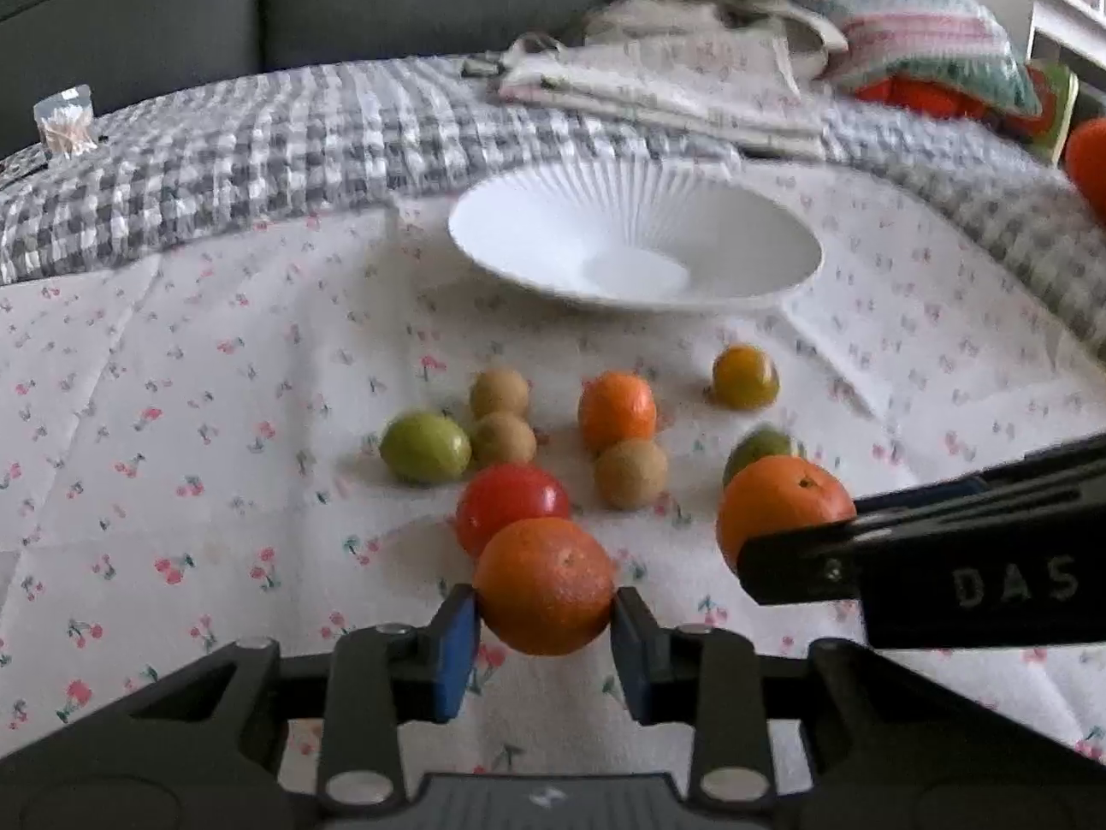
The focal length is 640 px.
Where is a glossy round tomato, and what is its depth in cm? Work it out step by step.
Position in the image: (504, 495)
Endpoints: (455, 524), (556, 479)
Apparent size = √((556 - 455)² + (524 - 479)²) = 111 px
Actual size ≈ 3.6 cm
Depth = focal length · actual size / apparent size = 640 · 3.6 / 111 = 20.8 cm
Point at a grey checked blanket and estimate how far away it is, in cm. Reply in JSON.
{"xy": [214, 158], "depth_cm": 42.1}
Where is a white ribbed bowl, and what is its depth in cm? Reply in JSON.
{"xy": [647, 236], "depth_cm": 38.8}
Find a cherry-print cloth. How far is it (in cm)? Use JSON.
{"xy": [143, 471], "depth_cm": 24.9}
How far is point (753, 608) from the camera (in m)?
0.20
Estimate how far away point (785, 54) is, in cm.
56.1
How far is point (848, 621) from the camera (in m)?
0.19
